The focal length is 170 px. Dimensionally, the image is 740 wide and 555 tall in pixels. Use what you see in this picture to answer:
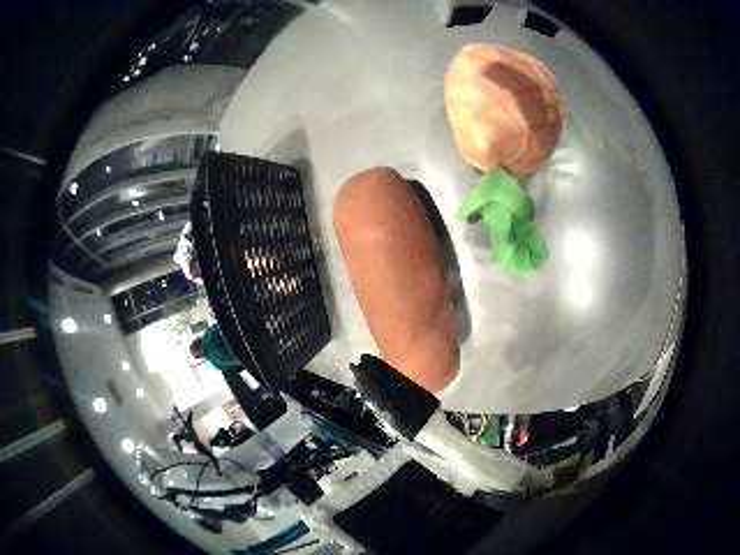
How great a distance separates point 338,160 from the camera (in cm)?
19.9

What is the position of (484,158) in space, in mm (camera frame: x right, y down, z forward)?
(70, -68, 79)

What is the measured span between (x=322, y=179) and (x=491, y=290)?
246mm

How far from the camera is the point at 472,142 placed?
7.4 centimetres

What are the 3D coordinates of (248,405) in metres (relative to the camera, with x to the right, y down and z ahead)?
(-0.543, 0.613, 0.569)

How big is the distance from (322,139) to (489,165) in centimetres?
21.7

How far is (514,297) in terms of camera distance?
0.439 ft

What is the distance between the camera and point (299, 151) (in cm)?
23.0

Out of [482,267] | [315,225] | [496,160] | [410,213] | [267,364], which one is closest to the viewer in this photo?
[496,160]

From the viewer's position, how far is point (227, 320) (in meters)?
0.37

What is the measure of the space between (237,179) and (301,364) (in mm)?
272

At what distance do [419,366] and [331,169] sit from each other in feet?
0.80

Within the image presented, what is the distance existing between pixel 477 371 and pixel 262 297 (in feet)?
0.91

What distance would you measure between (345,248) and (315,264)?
0.15 metres

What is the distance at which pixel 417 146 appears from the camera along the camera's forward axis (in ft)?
0.48

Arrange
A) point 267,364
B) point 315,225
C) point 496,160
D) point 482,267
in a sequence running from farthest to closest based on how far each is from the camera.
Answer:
point 315,225 > point 267,364 > point 482,267 > point 496,160

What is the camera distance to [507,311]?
140 millimetres

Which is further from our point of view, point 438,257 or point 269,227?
point 269,227

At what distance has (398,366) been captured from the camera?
0.428ft

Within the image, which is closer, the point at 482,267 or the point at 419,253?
the point at 419,253

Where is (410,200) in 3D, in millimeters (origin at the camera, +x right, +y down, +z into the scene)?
(32, -54, 121)

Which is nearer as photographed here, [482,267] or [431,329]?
[431,329]

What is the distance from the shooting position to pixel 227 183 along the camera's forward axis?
0.15 metres
